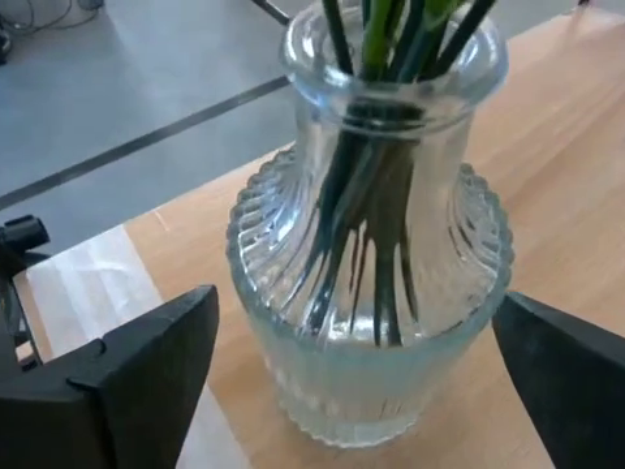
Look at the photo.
[INFO] measured depth of the point at [350, 146] (centimeters): 7.5
[INFO] dist the point at [281, 270] to the point at [516, 418] (centimeters): 11.0
[INFO] the point at [281, 270] depth estimate (centimeters): 9.7
[INFO] nearer of the point at [132, 145] and the point at [250, 248]: point at [250, 248]
